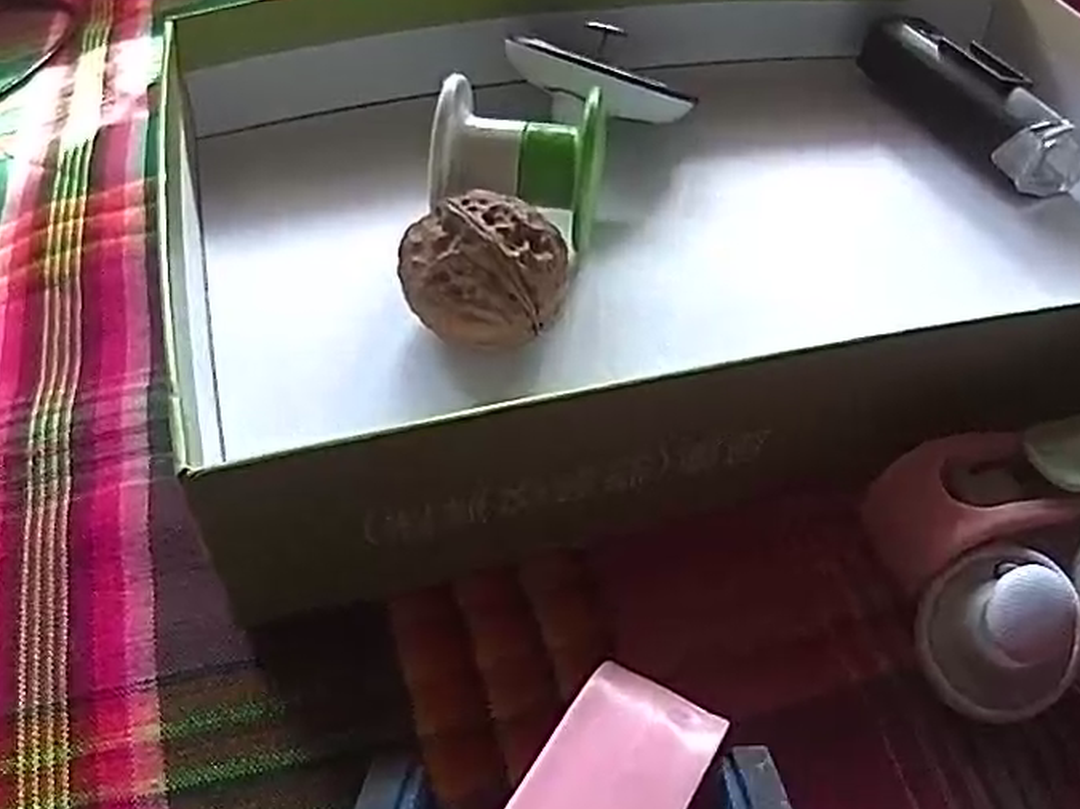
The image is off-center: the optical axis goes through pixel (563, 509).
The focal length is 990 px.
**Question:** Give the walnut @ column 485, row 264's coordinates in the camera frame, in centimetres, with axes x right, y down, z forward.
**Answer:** (-1.4, -4.3, 15.9)

